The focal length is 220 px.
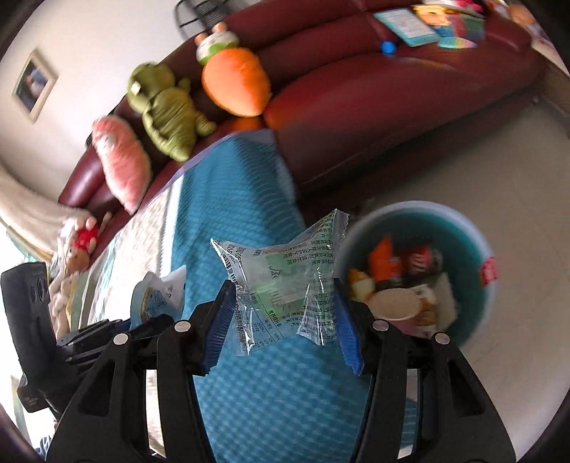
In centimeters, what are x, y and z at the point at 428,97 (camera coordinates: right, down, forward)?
(40.4, -36.6, 41.7)

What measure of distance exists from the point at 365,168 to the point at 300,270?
1.721ft

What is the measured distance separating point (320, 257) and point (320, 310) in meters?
0.03

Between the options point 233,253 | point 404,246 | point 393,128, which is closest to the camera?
point 233,253

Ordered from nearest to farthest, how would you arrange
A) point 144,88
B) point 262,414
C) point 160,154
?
point 262,414 → point 144,88 → point 160,154

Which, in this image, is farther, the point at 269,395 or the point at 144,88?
the point at 144,88

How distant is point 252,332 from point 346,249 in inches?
8.00

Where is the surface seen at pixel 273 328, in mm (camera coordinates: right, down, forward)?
(-5, 65, 134)

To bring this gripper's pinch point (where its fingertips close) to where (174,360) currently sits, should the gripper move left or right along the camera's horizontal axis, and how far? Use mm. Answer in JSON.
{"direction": "left", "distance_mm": 35}

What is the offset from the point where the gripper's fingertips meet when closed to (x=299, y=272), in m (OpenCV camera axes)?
(0.010, -0.010, 0.008)

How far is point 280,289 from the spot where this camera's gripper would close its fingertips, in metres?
0.006

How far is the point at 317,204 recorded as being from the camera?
0.65 metres

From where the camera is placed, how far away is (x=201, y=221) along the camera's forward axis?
37.4 cm

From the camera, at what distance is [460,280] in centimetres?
24.0

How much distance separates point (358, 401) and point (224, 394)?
0.14 m

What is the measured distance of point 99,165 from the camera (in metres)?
0.90

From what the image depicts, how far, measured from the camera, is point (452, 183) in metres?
0.65

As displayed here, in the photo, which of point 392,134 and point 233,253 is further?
point 392,134

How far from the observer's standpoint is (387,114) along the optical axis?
454 mm

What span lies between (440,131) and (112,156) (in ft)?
4.40

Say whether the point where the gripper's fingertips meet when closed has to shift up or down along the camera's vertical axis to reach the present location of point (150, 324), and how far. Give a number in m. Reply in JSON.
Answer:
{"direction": "down", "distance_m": 0.042}

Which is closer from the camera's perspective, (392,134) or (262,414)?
(262,414)

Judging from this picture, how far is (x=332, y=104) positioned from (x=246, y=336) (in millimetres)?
592

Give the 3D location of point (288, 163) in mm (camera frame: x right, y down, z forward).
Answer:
(16, -163, 519)

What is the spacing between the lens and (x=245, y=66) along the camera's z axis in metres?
0.67

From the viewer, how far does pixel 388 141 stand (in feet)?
1.60

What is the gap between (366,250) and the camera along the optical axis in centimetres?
31.4
